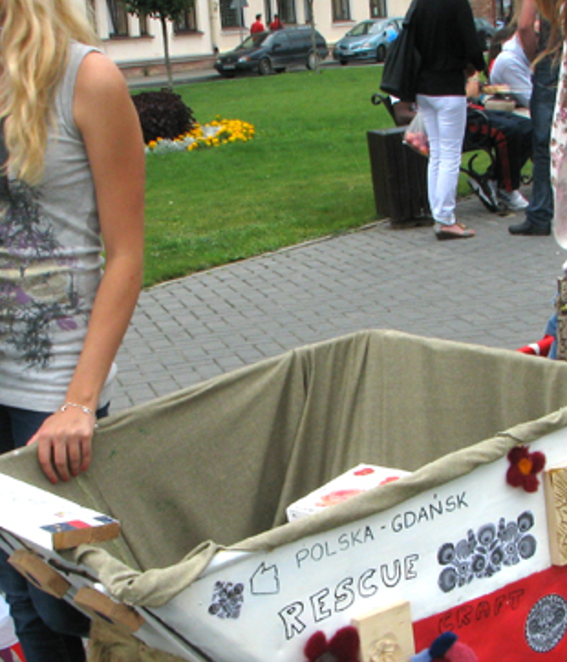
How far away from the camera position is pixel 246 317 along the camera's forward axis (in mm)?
7583

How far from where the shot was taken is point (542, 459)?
2.10 metres

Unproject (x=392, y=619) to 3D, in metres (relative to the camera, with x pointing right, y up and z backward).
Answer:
(0.17, -0.46, -1.95)

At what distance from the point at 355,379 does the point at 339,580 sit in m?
1.00

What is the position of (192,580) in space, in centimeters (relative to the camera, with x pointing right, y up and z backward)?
(-13, -35, -173)

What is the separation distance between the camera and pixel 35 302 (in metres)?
2.53

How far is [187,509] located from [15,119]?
0.87m

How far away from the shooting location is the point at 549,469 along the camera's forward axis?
2114 millimetres

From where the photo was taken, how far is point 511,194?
10.4m

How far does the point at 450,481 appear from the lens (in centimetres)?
200

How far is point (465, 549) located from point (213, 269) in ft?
23.7

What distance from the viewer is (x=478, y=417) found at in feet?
8.80

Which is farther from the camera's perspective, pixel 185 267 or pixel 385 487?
pixel 185 267

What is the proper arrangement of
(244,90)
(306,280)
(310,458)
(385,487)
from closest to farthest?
(385,487) → (310,458) → (306,280) → (244,90)

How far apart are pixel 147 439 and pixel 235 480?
10.7 inches

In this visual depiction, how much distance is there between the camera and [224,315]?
768 centimetres

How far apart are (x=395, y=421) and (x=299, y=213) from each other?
28.1 feet

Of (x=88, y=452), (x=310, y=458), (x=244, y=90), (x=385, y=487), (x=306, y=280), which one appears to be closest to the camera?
(x=385, y=487)

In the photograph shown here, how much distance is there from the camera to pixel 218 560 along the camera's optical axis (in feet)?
5.76

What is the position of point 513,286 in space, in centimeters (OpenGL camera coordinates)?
(146, 29, -782)

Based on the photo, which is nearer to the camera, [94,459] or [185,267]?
[94,459]

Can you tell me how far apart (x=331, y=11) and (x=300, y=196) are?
44.3 metres

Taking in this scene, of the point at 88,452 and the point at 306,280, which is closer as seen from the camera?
the point at 88,452
